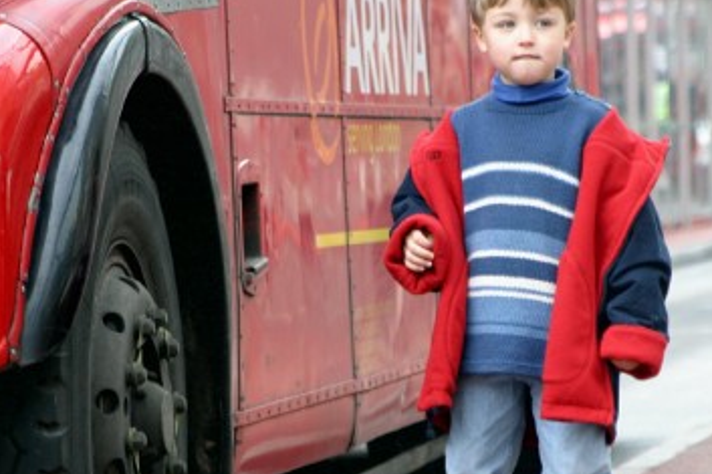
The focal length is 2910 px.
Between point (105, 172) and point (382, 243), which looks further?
point (382, 243)

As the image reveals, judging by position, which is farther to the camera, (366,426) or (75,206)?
(366,426)

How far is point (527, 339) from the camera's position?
5908 mm

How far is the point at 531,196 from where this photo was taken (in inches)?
234

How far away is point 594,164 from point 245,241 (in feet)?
2.59

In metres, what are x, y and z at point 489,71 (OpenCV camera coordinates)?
(0.40, -0.50, 8.82)

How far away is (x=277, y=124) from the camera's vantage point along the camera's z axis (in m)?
6.41

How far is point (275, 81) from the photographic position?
21.0ft

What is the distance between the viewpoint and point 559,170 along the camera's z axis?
592 cm

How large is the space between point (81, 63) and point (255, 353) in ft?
4.69

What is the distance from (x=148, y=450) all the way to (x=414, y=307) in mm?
2589

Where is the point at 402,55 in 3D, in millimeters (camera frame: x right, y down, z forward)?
(123, -483, 7746)

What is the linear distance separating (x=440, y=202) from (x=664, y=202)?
2539 centimetres

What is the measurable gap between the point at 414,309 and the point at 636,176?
78.7 inches

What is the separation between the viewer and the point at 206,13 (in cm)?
586

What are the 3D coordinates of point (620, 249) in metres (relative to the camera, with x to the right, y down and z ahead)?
(0.53, 0.02, 5.81)

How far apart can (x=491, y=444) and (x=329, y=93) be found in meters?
1.21

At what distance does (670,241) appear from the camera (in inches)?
1141

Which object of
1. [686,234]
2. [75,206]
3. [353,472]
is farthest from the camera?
[686,234]

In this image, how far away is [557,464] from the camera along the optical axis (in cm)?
597

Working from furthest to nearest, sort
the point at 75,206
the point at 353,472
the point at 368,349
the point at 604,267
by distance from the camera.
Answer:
the point at 353,472
the point at 368,349
the point at 604,267
the point at 75,206

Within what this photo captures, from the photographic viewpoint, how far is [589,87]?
34.3ft

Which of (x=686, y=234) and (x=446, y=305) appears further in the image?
(x=686, y=234)
